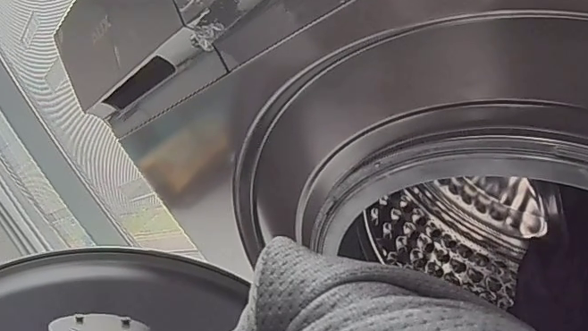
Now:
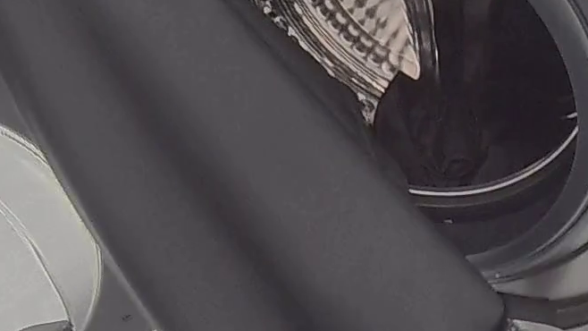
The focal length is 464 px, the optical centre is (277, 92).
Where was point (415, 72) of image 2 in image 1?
[542, 231]
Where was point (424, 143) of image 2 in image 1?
[569, 305]
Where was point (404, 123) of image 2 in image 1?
[545, 287]
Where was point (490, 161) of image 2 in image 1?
out of view
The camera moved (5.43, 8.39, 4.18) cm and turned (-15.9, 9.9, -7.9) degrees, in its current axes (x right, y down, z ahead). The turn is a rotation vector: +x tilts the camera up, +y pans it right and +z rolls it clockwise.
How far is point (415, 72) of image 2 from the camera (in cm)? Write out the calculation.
In image 1: (542, 231)
Lens distortion: too large to triangulate
Depth: about 57.8 cm
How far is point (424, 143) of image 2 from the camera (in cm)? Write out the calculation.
In image 1: (569, 305)
Lens distortion: too large to triangulate
Depth: about 48.9 cm
